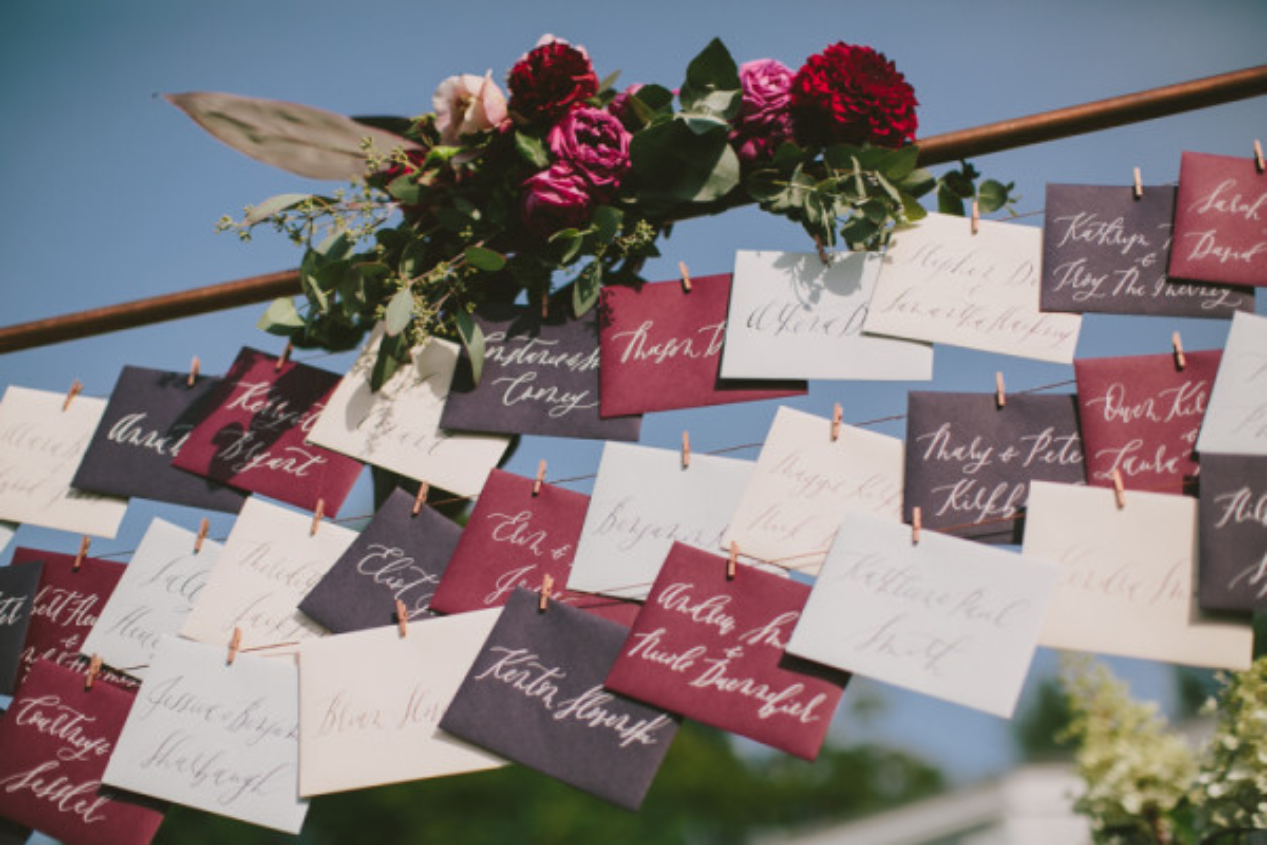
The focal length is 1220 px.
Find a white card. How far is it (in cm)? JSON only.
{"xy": [925, 613], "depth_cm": 66.1}
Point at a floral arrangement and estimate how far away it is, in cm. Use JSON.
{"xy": [569, 182], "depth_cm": 79.1}
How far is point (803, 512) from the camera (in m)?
0.72
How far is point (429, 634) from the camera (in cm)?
74.1
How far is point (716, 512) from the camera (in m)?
0.74
